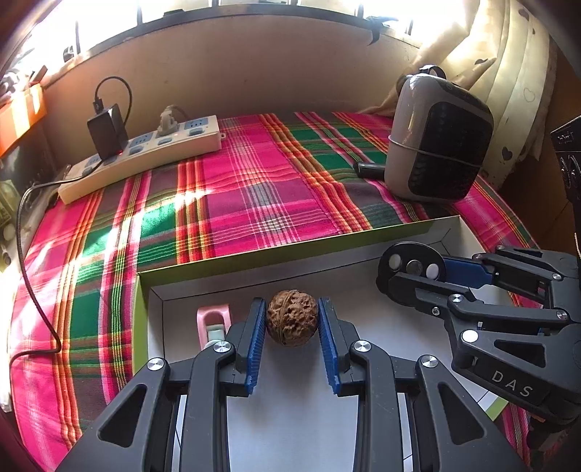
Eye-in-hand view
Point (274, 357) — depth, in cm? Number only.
11.7
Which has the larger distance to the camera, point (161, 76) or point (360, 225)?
point (161, 76)
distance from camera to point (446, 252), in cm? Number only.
17.0
